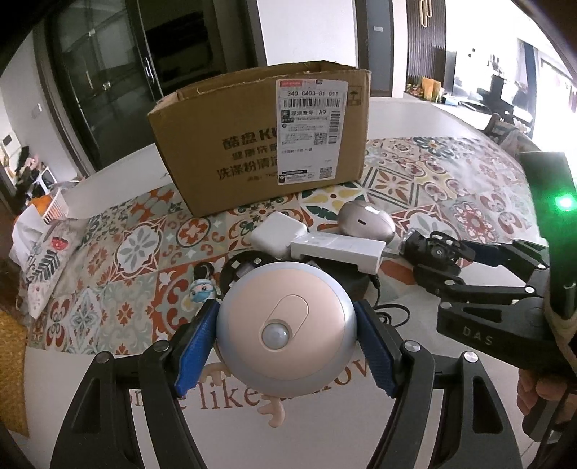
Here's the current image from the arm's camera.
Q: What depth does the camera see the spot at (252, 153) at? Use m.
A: 0.222
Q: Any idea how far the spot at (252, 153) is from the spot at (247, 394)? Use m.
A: 0.230
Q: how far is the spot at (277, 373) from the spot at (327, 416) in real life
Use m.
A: 0.092
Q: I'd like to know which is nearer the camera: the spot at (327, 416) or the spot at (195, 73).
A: spot at (327, 416)
